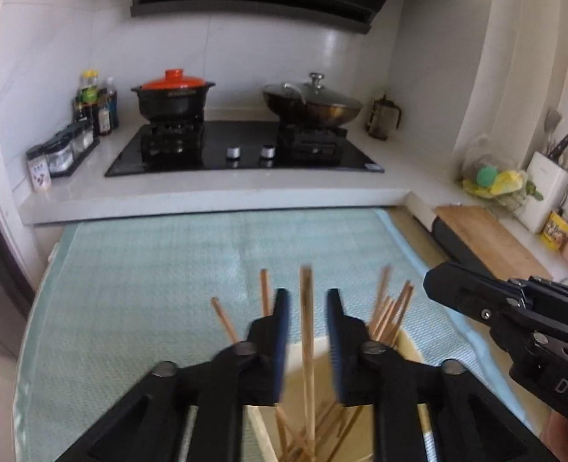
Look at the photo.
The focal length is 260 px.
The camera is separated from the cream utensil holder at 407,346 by 22.0 cm.
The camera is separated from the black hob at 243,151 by 67.3 cm.
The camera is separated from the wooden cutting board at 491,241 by 46.4 cm.
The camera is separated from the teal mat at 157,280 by 39.4 cm.
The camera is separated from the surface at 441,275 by 11.3 cm.
